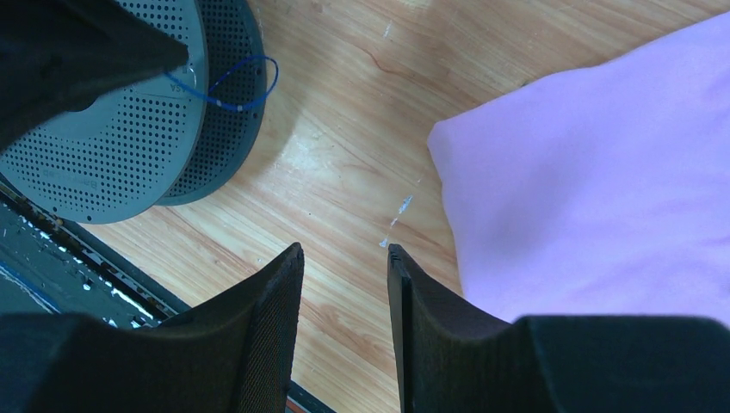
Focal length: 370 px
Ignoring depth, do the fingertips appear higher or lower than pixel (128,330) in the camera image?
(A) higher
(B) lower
(A)
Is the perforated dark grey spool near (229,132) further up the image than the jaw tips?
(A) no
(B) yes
(B)
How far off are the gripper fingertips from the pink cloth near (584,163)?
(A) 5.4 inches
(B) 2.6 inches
(A)
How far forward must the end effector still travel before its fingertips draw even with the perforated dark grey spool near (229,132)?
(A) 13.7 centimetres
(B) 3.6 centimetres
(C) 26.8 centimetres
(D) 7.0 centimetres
(A)
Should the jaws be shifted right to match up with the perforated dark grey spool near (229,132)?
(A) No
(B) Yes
(A)
